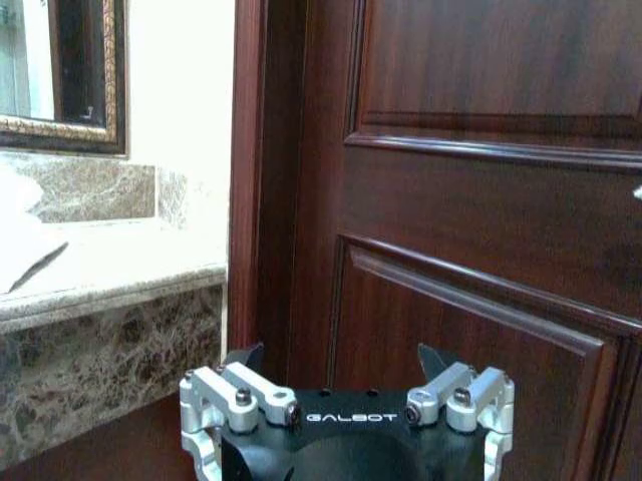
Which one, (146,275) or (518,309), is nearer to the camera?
(518,309)

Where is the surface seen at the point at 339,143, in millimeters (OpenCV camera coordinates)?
(31, -141, 611)

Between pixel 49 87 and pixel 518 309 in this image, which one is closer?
pixel 518 309

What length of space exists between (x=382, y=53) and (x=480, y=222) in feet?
0.86

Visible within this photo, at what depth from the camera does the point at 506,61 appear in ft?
1.39

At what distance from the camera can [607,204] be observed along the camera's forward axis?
36.4 cm

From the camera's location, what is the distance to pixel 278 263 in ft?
2.25

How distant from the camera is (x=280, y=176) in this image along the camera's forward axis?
65.6cm

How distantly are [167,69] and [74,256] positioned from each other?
0.44 m

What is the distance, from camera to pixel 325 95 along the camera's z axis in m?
0.63

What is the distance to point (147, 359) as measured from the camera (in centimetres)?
62.1

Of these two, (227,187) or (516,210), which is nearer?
(516,210)

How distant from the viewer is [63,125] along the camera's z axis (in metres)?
0.73

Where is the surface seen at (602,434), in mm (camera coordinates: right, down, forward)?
(328, 168, 381)

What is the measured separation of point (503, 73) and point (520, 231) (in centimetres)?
15.8

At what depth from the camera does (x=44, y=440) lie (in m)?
0.52

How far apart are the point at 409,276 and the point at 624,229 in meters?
0.26

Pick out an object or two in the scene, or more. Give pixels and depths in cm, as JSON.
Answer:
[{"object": "dark panelled wooden door", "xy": [482, 200], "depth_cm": 45.3}]
